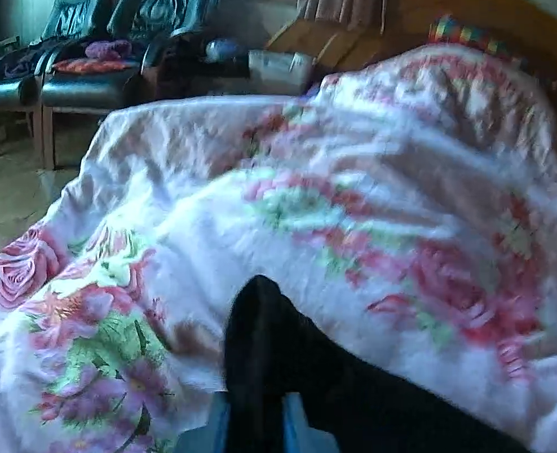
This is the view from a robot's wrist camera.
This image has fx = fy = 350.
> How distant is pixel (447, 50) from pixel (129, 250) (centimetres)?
123.8 centimeters
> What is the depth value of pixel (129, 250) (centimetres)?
18.1 centimeters
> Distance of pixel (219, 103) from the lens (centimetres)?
37.6 centimeters
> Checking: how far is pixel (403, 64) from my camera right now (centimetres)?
101.6 centimeters
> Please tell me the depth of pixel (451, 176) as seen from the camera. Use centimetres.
32.9 centimeters
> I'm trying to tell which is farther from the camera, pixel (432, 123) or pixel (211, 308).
pixel (432, 123)
